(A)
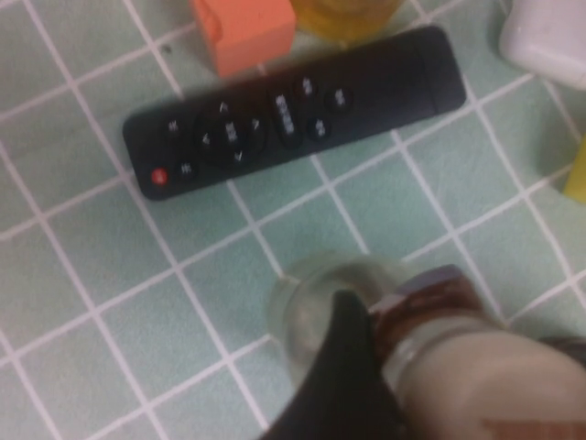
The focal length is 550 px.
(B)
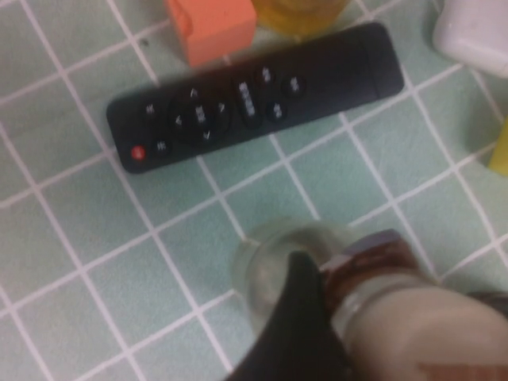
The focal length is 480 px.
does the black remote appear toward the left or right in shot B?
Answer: left
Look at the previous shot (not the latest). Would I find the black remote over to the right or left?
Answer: left
